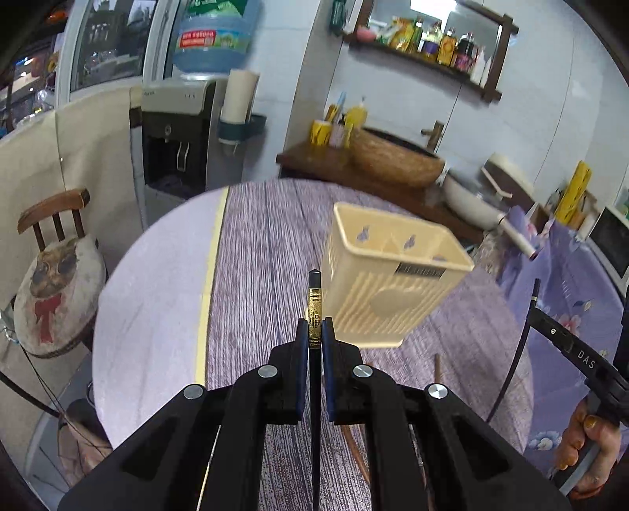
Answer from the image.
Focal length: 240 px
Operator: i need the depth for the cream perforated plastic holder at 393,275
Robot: 198 mm.
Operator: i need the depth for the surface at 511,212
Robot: 683 mm.
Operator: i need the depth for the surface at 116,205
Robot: 657 mm.
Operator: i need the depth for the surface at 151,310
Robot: 250 mm.
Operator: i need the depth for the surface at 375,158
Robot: 733 mm.
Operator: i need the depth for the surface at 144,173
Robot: 718 mm.
